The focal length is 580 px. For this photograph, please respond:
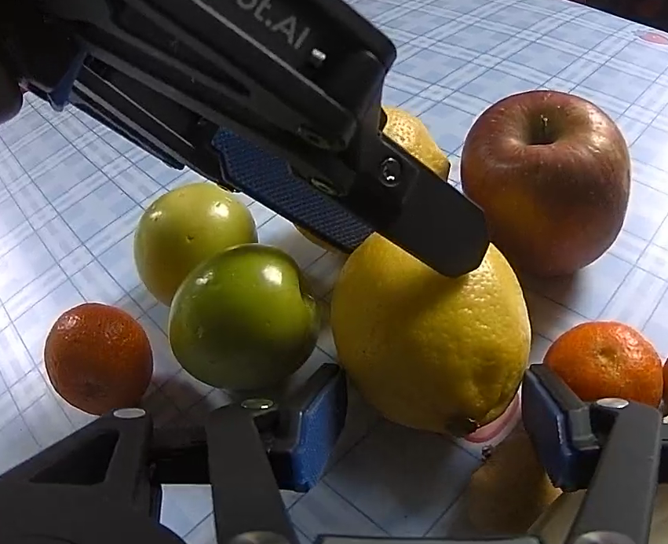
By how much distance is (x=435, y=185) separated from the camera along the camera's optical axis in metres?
0.120

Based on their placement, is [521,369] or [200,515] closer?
[521,369]

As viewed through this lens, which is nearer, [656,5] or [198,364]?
[198,364]

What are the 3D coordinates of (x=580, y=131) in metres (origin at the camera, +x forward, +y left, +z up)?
(0.173, -0.079, 0.045)

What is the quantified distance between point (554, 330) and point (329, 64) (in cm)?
13.8

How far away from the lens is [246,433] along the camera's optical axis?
0.293 feet

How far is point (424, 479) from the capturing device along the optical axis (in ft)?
0.521

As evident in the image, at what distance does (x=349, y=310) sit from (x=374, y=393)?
22 millimetres

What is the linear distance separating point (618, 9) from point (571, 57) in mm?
901

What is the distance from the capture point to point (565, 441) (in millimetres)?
93

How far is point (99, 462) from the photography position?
3.27 inches

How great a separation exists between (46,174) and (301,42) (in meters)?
0.286

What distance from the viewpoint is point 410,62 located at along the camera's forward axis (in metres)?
0.336

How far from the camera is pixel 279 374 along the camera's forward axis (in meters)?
0.172

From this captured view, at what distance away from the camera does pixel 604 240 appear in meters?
0.176

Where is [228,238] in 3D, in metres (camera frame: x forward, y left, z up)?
(0.194, 0.036, 0.011)

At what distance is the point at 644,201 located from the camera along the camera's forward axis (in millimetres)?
223

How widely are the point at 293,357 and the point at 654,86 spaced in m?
0.261

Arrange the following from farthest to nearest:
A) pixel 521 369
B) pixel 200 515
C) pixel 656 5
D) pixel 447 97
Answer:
pixel 656 5
pixel 447 97
pixel 200 515
pixel 521 369

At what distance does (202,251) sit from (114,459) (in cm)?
11.7

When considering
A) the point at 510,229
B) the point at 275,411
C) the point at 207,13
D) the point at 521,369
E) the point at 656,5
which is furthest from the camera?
the point at 656,5

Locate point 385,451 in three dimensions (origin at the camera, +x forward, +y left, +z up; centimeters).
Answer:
(16.7, -1.4, -5.3)

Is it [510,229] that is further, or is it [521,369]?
[510,229]
